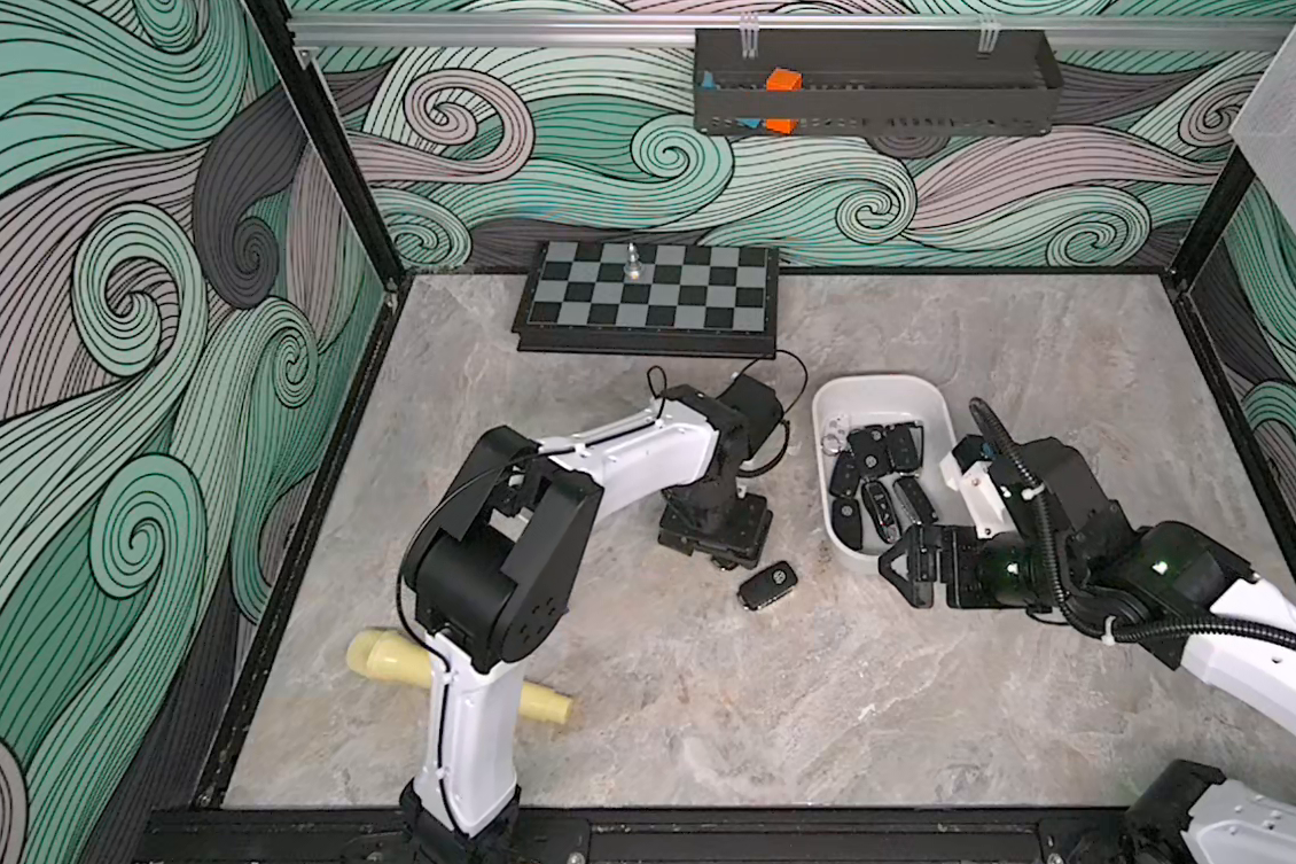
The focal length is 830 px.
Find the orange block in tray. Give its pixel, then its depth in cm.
(779, 79), 88.6 cm
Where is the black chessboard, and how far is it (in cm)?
(579, 297), 115.9 cm
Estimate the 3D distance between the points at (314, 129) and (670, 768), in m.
0.868
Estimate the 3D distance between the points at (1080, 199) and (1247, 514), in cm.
46.5
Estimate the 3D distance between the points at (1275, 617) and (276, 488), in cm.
100.1
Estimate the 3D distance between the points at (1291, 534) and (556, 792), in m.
0.893
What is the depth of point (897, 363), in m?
1.137
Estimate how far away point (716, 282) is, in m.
1.173
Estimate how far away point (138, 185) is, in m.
0.765
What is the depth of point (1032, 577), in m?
0.630
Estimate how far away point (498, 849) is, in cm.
65.8
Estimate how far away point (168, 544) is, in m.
0.803
